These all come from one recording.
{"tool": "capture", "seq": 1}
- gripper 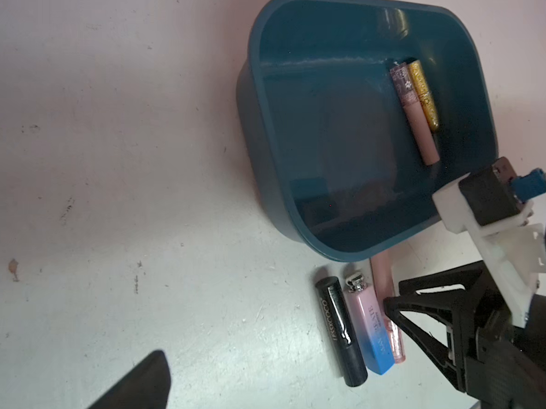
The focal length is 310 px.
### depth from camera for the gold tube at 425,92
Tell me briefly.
Somewhere near 303 mm.

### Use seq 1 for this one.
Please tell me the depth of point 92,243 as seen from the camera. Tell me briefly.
Around 194 mm.

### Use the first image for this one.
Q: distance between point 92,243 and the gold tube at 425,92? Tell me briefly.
My estimate is 313 mm.

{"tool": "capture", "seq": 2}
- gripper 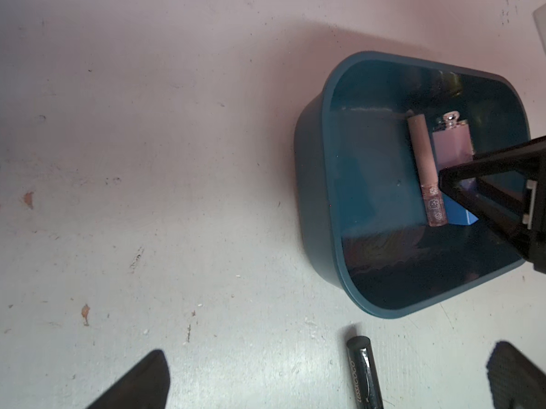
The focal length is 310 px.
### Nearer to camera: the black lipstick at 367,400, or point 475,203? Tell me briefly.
That would be point 475,203.

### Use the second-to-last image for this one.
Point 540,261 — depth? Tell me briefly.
I'd estimate 168 mm.

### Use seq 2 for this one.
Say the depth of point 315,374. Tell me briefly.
About 238 mm from the camera.

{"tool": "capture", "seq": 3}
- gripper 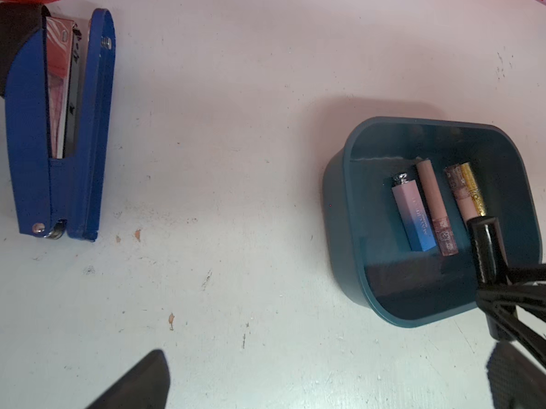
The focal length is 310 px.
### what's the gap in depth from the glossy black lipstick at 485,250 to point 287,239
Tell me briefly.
Just about 82 mm.

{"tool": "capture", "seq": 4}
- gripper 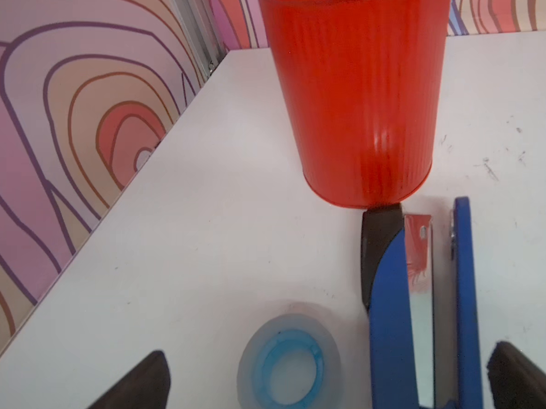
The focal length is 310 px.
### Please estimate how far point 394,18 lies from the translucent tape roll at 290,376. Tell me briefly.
169 mm or so.

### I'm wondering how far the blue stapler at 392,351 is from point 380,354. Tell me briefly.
About 6 mm.

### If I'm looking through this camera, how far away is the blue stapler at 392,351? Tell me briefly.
Estimated at 136 mm.

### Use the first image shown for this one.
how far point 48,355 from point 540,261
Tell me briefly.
Best guess: 281 mm.

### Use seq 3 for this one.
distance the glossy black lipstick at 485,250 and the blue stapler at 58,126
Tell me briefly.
292 mm

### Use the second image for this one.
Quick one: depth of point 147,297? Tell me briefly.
198 mm.

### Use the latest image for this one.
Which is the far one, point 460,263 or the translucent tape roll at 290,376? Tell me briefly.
Looks like the translucent tape roll at 290,376.

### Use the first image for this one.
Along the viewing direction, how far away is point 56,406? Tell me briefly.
Around 183 mm.

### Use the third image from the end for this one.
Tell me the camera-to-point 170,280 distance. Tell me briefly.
Somewhere near 203 mm.

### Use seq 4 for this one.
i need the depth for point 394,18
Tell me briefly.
127 mm or so.

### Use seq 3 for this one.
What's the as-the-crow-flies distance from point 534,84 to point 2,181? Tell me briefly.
Approximately 690 mm.

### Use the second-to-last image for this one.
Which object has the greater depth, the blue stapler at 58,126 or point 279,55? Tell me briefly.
The more distant is point 279,55.

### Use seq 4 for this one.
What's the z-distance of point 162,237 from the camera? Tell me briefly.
That's 256 mm.

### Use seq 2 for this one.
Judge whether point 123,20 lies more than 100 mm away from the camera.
Yes.

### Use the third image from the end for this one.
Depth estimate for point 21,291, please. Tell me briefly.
Estimated at 177 mm.

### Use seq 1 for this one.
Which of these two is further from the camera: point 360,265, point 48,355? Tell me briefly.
Point 360,265 is deeper.

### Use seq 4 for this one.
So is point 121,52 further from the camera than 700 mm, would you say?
No.

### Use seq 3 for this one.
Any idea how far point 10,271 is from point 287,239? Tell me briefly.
roughly 185 mm

